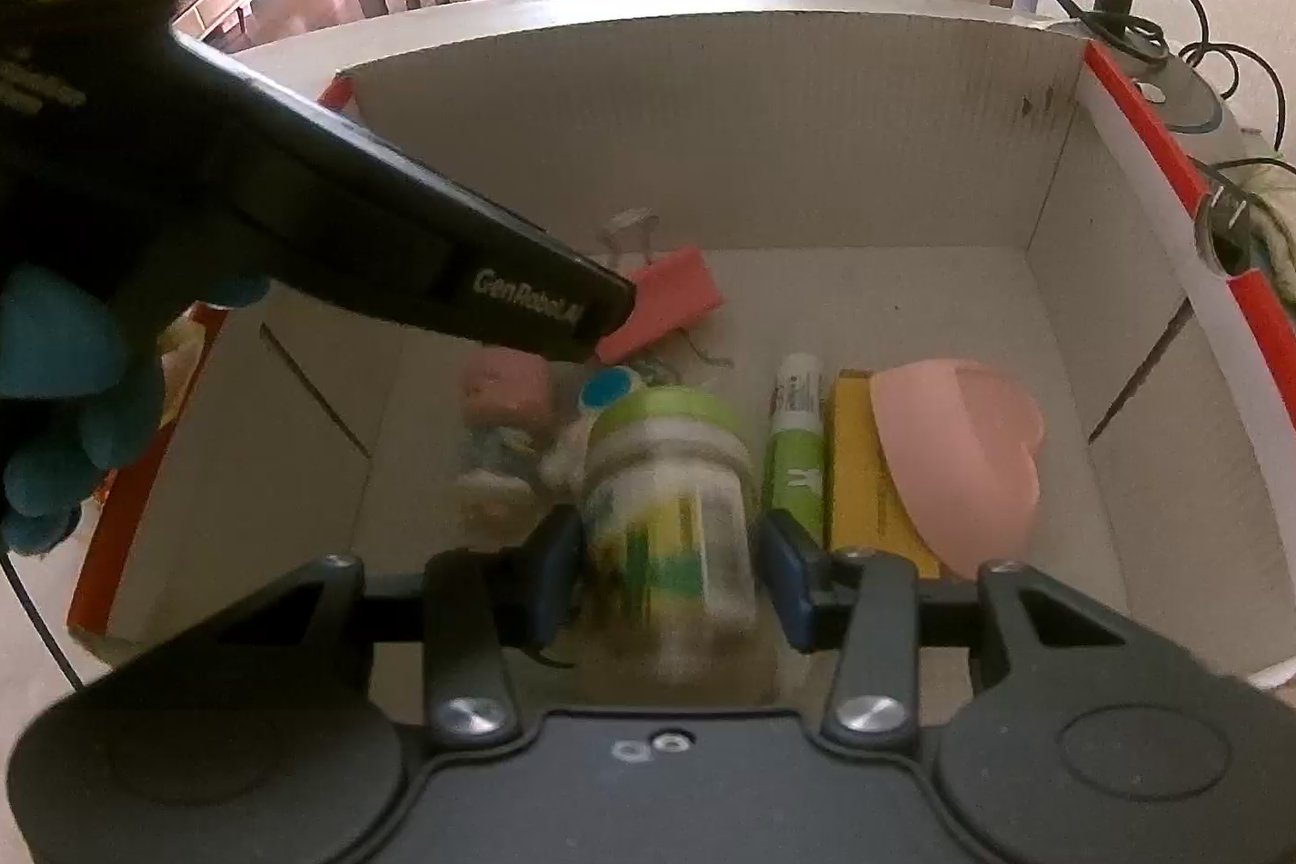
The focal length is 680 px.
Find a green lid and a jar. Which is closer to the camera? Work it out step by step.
Green lid: pixel (654, 401), depth ≈ 14.8 cm
Jar: pixel (675, 626), depth ≈ 10.8 cm
Comparison: 10.8 < 14.8
Answer: jar
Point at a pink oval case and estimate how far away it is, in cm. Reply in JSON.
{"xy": [958, 425], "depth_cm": 16.6}
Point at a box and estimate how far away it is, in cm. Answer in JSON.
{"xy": [892, 175], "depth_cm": 24.3}
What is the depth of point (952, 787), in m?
0.04
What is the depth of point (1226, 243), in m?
0.21
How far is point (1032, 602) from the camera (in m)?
0.08
